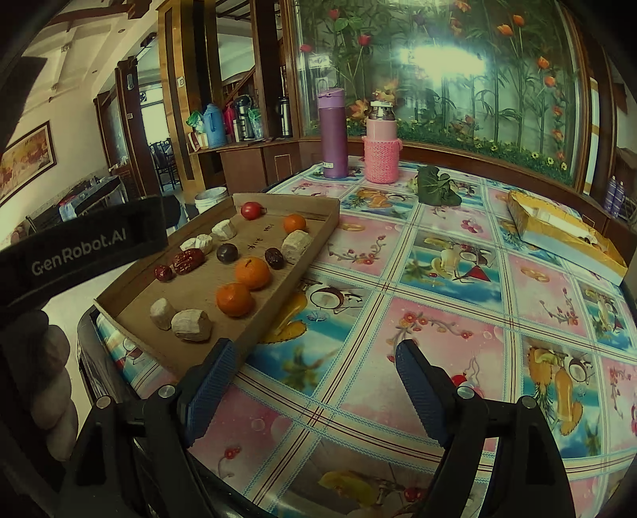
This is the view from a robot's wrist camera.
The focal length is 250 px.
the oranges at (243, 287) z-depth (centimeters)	22
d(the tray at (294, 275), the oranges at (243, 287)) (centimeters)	5
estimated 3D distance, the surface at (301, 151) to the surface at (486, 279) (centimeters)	149
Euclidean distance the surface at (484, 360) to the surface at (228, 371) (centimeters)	20
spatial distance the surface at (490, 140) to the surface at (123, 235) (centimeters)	152
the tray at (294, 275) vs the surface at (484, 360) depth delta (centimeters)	7
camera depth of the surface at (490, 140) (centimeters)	93
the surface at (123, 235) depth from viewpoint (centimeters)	6
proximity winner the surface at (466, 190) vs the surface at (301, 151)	surface at (466, 190)
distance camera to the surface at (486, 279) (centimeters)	24
